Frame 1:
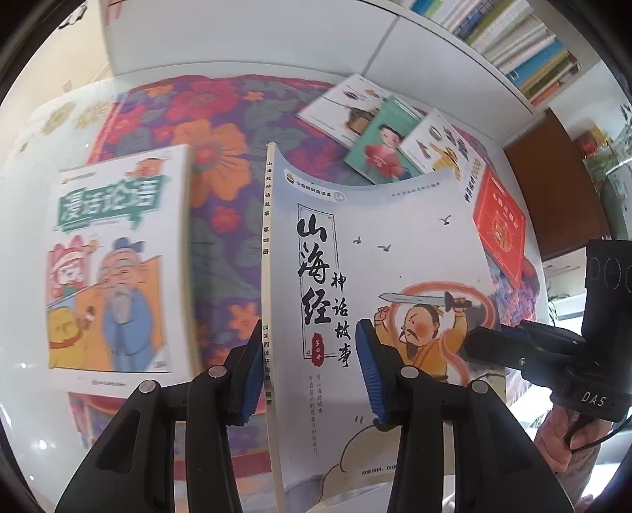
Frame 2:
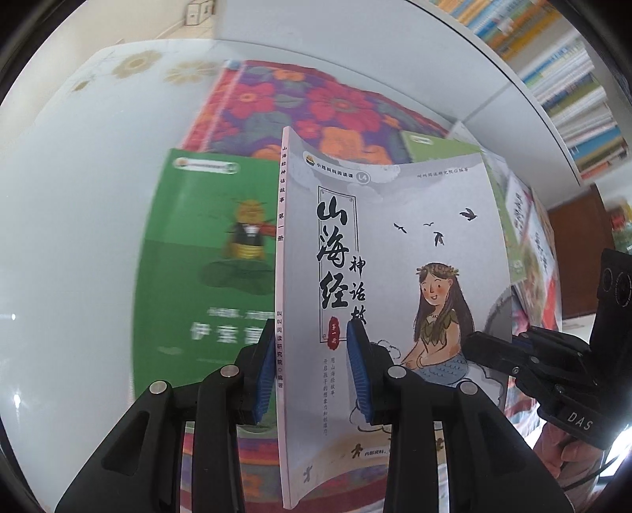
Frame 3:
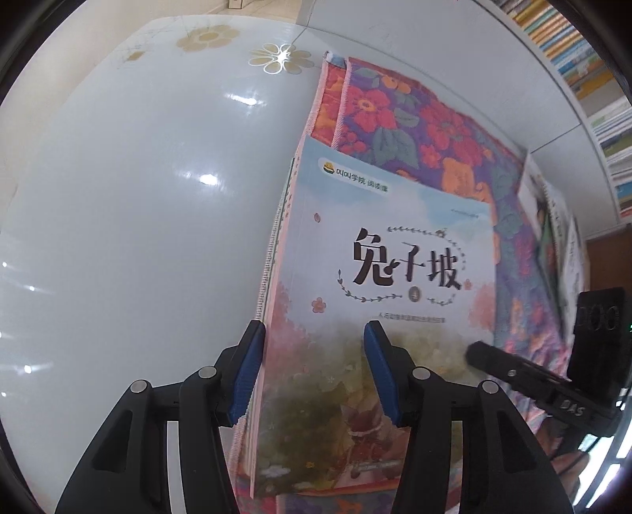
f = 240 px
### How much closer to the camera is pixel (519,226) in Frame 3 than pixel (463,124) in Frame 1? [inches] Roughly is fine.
9

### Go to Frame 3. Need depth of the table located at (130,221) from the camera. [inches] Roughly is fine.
5

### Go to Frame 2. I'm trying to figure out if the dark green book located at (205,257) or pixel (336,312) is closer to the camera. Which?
pixel (336,312)

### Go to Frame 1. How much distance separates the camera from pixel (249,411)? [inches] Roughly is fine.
3

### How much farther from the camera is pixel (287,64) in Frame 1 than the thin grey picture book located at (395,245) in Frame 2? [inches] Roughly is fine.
7

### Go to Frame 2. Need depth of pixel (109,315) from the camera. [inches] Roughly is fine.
5

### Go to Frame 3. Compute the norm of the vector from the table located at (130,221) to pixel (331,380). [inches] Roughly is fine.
7

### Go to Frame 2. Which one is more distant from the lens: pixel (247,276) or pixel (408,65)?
pixel (408,65)

